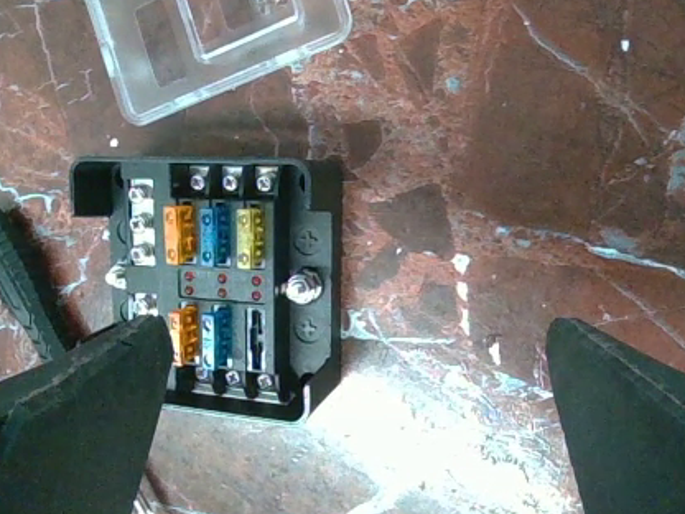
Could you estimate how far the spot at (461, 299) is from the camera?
21.6cm
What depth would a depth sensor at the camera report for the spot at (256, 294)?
21.2cm
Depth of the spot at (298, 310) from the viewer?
22.2cm
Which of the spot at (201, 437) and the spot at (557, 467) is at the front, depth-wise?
The spot at (557, 467)
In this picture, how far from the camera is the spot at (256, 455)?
24.9cm
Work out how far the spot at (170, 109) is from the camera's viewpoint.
21.7cm
